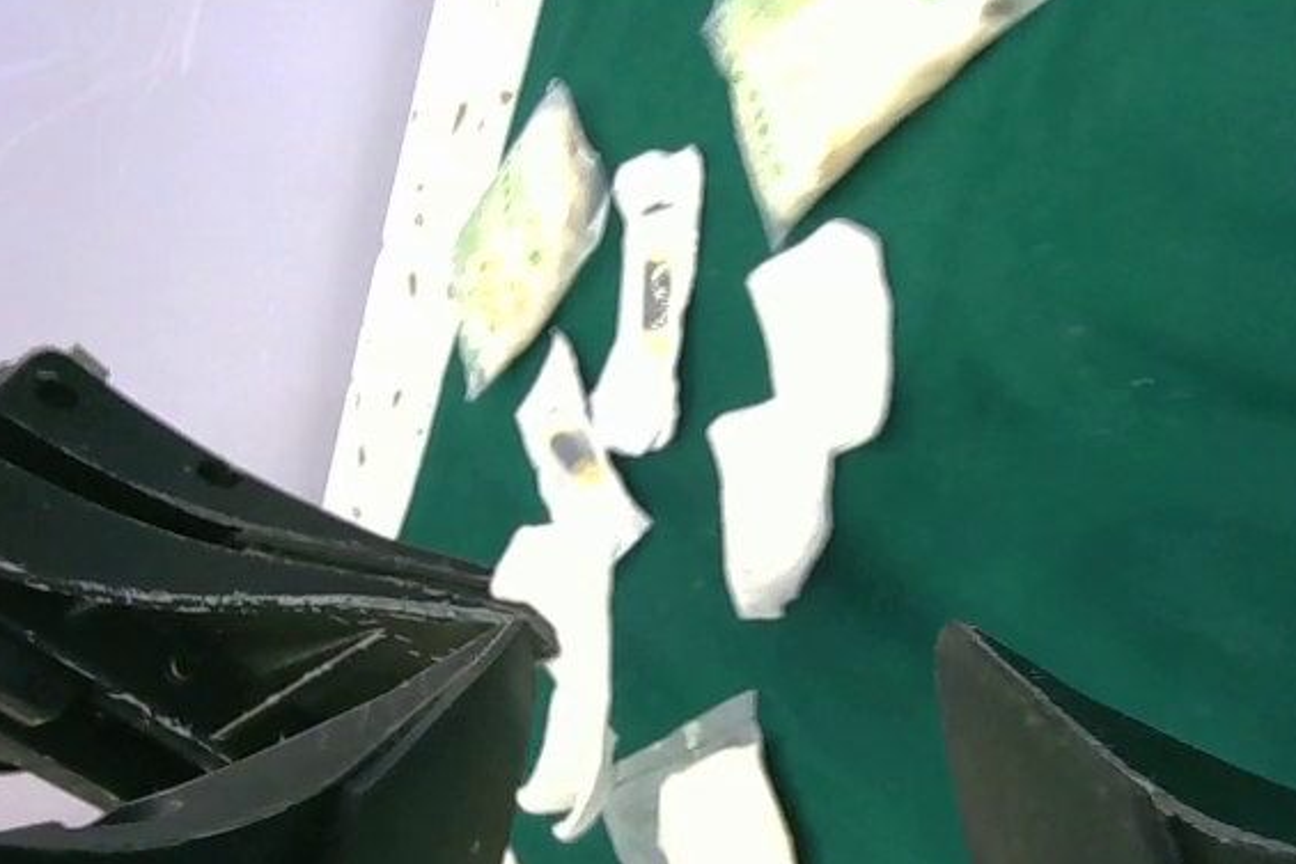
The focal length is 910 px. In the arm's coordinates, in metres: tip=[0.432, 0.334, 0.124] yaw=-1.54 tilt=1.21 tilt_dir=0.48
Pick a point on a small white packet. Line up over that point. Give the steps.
Small white packet: at (661, 186)
Spot straight below the gripper: (1060, 646)
Gap right in the picture: about -0.148 m
Gap up in the picture: about 0.173 m
Picture right, in the arm's axes = (cos(yaw), sin(yaw)) = (cos(-1.54), sin(-1.54)) = (0.031, -1.000)
Picture up, in the arm's axes = (-sin(yaw), cos(yaw)) = (1.000, 0.031)
Move = gap right * picture right + gap up * picture up = -0.148 * (0.031, -1.000) + 0.173 * (1.000, 0.031) = (0.168, 0.153) m
New position = tip + move = (0.432, 0.334) + (0.168, 0.153) = (0.600, 0.487) m
Length of the move = sqrt(0.168^2 + 0.153^2) = 0.227 m
Lined up already (within 0.02 m)? 0.227 >= 0.02, so no
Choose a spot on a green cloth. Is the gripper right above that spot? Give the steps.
Green cloth: at (1166, 457)
Spot straight below the gripper: (1060, 646)
Gap right in the picture: about 0.029 m
Gap up in the picture: about 0.041 m
Picture right, in the arm's axes = (cos(yaw), sin(yaw)) = (cos(-1.54), sin(-1.54)) = (0.031, -1.000)
Picture up, in the arm's axes = (-sin(yaw), cos(yaw)) = (1.000, 0.031)
Move = gap right * picture right + gap up * picture up = 0.029 * (0.031, -1.000) + 0.041 * (1.000, 0.031) = (0.042, -0.028) m
New position = tip + move = (0.432, 0.334) + (0.042, -0.028) = (0.474, 0.306) m
Length of the move = sqrt(0.042^2 + (-0.028)^2) = 0.050 m
Lined up (within 0.02 m)? 0.050 >= 0.02, so no
